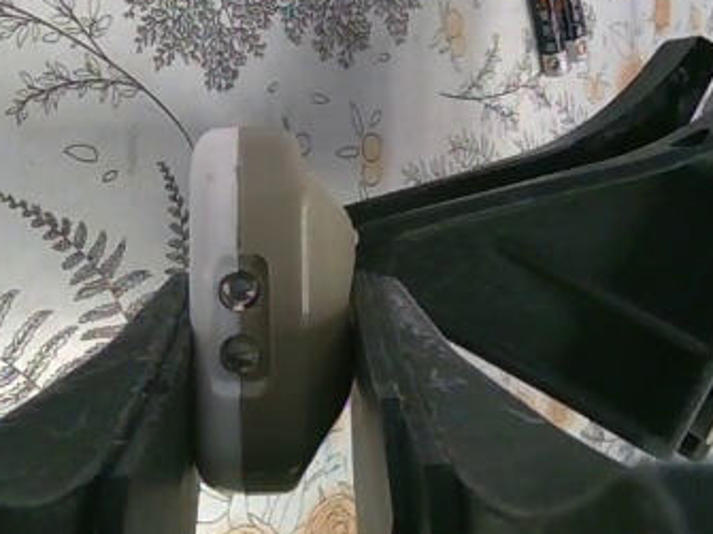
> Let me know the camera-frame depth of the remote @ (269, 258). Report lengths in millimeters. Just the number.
113
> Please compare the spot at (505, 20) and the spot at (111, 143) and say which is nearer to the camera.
spot at (111, 143)
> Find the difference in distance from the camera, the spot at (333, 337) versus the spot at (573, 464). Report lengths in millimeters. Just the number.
42
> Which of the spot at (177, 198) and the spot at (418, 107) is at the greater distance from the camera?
spot at (418, 107)
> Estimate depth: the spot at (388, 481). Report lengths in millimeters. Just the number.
96
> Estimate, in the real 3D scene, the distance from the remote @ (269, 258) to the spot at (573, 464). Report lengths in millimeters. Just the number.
48
